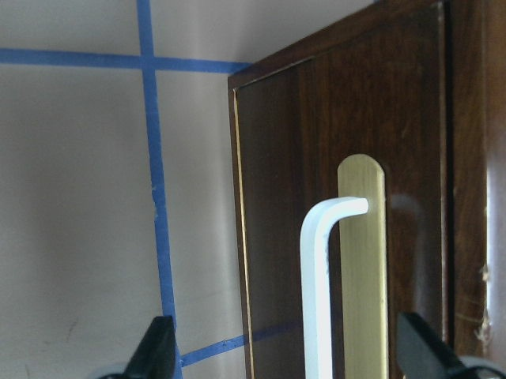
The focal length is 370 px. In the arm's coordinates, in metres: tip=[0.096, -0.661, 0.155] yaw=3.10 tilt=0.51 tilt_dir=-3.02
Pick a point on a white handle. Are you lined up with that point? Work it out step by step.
White handle: at (327, 212)
Spot straight below the gripper: (180, 257)
Gap right in the picture ≈ 0.019 m
Gap up in the picture ≈ 0.047 m
Picture right, in the arm's axes = (cos(yaw), sin(yaw)) = (cos(3.10), sin(3.10)) = (-0.999, 0.042)
Picture up, in the arm's axes = (-sin(yaw), cos(yaw)) = (-0.042, -0.999)
Move = gap right × picture right + gap up × picture up = 0.019 × (-0.999, 0.042) + 0.047 × (-0.042, -0.999) = (-0.021, -0.046) m
Goal = tip + move = (0.096, -0.661) + (-0.021, -0.046) = (0.075, -0.707) m
Length of the move = √((-0.021)² + (-0.046)²) = 0.051 m
Lined up (within 0.02 m)? 0.051 ≥ 0.02, so no
